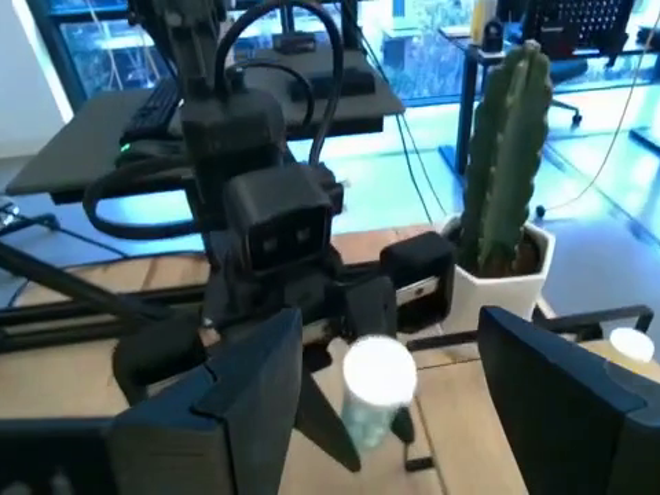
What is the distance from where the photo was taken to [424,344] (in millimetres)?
331

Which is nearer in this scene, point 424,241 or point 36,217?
point 424,241

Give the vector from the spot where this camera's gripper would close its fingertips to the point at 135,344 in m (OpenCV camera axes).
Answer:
(-0.106, 0.026, 0.102)

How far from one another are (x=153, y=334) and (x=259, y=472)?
0.16 m

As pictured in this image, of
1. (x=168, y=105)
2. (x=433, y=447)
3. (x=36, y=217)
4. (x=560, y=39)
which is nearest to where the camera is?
(x=433, y=447)

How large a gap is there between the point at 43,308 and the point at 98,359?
0.13 m

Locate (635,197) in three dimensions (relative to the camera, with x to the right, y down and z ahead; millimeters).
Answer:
(1701, -279, 2367)

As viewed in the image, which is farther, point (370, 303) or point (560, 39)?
point (560, 39)

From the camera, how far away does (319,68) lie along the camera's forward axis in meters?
1.06

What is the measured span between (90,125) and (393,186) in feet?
5.98

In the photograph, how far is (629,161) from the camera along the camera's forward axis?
106.14 inches

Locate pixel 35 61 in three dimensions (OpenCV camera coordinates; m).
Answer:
(-1.953, -1.236, 3.047)

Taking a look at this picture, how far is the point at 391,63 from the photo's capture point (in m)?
3.40

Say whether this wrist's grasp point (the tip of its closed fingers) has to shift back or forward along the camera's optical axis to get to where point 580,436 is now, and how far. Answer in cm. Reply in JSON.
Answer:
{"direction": "back", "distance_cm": 4.4}

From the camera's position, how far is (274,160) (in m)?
0.28

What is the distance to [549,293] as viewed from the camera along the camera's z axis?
1824 mm

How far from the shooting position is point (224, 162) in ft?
0.89

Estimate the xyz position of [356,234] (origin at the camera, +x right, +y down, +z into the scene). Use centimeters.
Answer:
(4.8, -2.3, 77.7)

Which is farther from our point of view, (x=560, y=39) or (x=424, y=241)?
(x=560, y=39)

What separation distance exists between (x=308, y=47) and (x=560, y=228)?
1.60 m

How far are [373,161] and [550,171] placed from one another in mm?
1111

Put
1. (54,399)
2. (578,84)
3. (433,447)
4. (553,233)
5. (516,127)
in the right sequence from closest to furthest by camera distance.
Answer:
(433,447) < (516,127) < (54,399) < (553,233) < (578,84)

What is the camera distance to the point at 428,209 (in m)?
2.43

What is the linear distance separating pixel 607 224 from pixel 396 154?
1361mm

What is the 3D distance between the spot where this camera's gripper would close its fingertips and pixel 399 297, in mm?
159

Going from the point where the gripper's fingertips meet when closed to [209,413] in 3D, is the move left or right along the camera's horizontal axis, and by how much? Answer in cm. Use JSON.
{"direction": "left", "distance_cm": 3.3}

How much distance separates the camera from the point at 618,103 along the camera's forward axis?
134.19 inches
